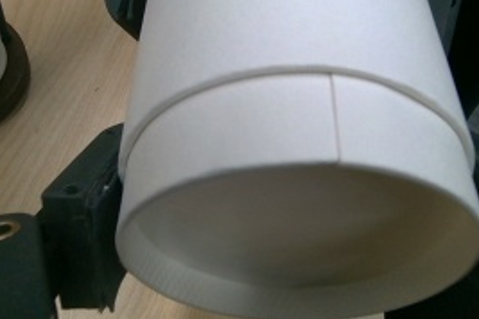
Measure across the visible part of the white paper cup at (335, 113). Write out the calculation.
Physical size ≈ 5.6 cm
Opposite edges: (128, 113), (461, 113)
Apparent size = 461 - 128 = 333 px
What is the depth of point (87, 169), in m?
0.075
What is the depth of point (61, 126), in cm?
20.8
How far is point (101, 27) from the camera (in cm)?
25.9
